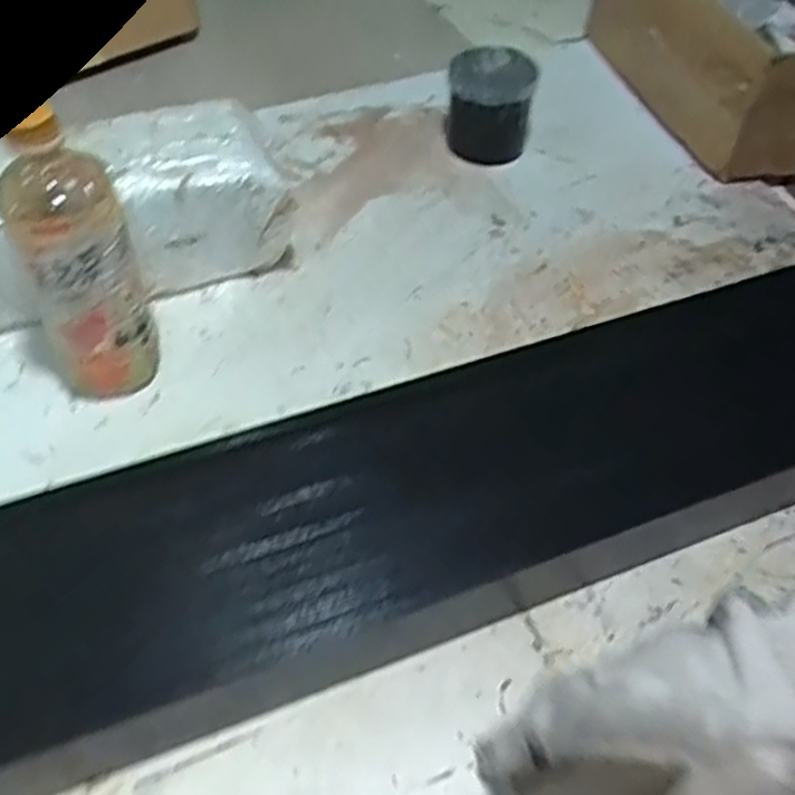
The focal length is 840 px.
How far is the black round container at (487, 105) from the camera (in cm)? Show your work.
Edge pixels: (492, 46), (492, 165)
Physical size ~ 11.0 cm
Size in the image = 165 - 46 = 119 px
Distance = focal length * physical size / size in the image = 840 * 11.0 / 119 = 77.6 cm
